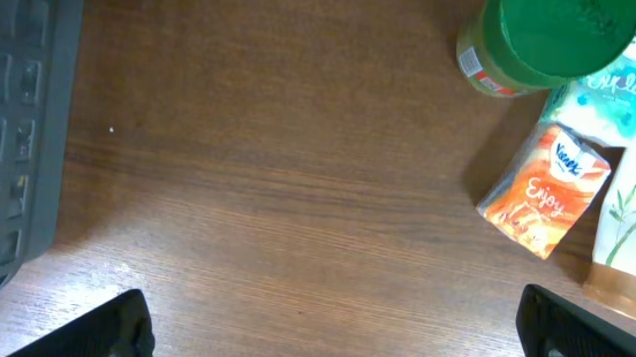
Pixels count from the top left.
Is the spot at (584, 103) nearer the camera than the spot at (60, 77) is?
yes
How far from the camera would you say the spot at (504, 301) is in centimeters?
27.2 centimeters
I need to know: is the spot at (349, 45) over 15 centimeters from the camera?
yes
